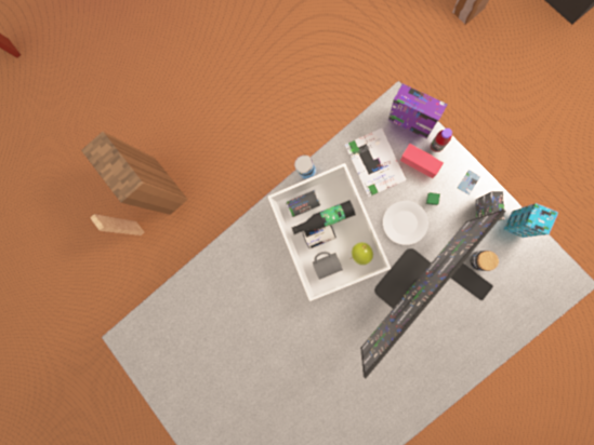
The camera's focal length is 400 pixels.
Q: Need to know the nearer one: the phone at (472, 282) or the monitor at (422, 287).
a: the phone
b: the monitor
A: b: the monitor
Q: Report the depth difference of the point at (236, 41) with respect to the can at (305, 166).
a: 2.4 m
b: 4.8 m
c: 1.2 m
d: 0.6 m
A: c: 1.2 m
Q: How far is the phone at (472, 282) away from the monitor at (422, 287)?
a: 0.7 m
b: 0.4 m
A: b: 0.4 m
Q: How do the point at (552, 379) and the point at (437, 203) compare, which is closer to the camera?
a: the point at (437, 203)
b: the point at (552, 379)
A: a: the point at (437, 203)
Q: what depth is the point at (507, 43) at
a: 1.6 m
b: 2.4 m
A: b: 2.4 m
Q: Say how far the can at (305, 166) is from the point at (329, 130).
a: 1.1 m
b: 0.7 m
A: a: 1.1 m
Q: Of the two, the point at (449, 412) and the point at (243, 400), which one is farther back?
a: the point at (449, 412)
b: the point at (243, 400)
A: a: the point at (449, 412)
